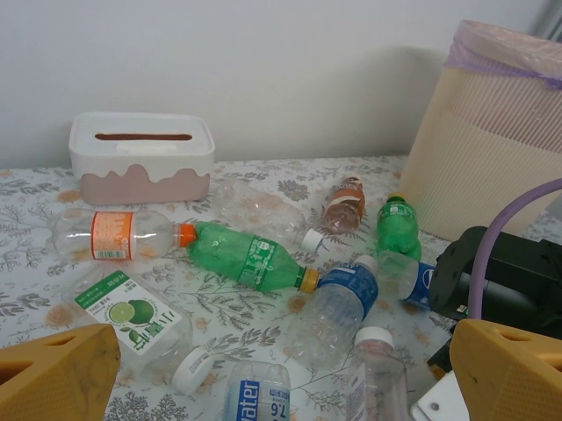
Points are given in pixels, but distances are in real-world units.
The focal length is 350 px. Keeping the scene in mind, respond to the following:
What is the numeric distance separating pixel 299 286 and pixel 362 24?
1.644 ft

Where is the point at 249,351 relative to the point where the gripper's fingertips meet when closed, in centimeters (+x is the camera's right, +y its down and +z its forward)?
(-3.1, 11.6, 27.7)

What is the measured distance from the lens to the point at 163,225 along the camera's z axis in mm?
426

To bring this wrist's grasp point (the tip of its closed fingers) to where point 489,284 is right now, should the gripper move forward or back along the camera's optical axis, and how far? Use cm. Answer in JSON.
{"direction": "forward", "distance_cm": 13.7}

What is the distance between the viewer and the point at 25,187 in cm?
49.2

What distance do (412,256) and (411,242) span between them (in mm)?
20

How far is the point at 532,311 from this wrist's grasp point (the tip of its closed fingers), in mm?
217

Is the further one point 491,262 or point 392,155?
point 392,155

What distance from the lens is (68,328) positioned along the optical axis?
350 millimetres

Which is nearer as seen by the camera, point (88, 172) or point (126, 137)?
point (88, 172)

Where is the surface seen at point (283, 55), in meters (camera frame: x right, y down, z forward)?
(0.011, -0.277, 0.614)

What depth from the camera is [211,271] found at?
44.2cm

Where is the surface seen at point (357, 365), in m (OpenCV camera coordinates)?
(0.081, 0.156, 0.346)

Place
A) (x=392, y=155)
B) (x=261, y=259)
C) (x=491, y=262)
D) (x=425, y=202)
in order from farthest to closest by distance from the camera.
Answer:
(x=392, y=155) > (x=425, y=202) > (x=261, y=259) > (x=491, y=262)

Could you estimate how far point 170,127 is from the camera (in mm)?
534

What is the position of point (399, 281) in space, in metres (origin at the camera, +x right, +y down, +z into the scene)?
(0.154, 0.090, 0.433)

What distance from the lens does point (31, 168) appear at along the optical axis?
526 mm

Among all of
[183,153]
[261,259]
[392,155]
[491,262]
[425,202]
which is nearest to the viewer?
[491,262]

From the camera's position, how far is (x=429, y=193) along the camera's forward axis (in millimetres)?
568

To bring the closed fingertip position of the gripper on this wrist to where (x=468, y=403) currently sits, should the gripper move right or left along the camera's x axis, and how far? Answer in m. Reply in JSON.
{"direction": "right", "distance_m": 0.047}

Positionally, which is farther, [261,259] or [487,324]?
[261,259]

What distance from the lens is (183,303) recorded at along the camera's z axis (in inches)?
15.72

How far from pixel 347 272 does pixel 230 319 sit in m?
0.145

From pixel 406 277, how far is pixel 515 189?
240 mm

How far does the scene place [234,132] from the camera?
677 millimetres

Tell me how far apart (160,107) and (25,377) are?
0.589m

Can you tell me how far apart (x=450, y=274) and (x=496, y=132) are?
0.322 metres
